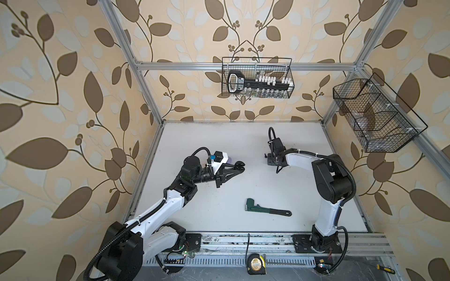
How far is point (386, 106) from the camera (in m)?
0.728
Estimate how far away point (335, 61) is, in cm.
92.9
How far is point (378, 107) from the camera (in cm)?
76.8
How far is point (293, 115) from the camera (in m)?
1.230
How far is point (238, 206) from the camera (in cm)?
84.6
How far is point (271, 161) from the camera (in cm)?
92.6
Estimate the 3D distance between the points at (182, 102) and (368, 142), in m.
1.003
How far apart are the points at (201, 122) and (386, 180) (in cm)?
106.5
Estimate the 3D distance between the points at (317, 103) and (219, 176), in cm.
86.4
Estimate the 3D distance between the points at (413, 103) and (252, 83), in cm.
63.4
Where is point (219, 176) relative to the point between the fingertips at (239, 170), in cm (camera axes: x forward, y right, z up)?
-6.3, -7.4, -1.3
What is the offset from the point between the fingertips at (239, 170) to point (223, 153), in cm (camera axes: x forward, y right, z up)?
-7.6, -5.9, 7.5
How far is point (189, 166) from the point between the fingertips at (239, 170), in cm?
21.1
